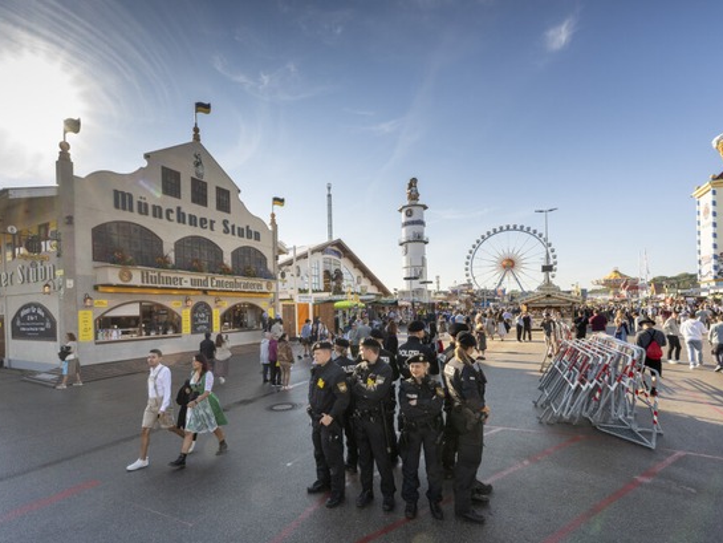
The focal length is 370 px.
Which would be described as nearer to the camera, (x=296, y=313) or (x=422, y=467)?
(x=422, y=467)

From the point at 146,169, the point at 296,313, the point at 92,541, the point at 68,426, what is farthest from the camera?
the point at 296,313

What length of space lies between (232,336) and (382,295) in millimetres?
21820

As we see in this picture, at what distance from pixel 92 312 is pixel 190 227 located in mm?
6159

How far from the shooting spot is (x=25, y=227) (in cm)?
1618

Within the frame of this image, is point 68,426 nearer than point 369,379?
No

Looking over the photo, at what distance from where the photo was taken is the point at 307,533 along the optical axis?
4.03 m

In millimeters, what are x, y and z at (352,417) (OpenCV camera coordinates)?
(-114, 1868, 4724)

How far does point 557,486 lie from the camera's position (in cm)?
481

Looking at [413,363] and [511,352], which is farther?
[511,352]

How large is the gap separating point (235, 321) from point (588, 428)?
61.6ft

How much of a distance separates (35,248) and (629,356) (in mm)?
19535

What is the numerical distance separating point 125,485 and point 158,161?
16568 mm

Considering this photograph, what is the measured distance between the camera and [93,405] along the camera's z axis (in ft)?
33.0

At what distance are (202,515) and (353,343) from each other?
8.92m

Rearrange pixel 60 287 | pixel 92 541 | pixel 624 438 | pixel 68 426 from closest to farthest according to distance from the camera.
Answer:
1. pixel 92 541
2. pixel 624 438
3. pixel 68 426
4. pixel 60 287

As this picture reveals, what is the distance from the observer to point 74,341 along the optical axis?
42.1ft

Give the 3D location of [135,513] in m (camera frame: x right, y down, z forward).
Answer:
(-2.79, 2.99, 4.62)

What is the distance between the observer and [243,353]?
64.2 ft

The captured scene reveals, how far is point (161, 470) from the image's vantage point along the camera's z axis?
5763 millimetres

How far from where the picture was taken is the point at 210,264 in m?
20.3

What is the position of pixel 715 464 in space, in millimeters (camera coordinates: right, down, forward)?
(5120, 2782, 5247)

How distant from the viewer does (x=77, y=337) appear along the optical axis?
47.4 ft
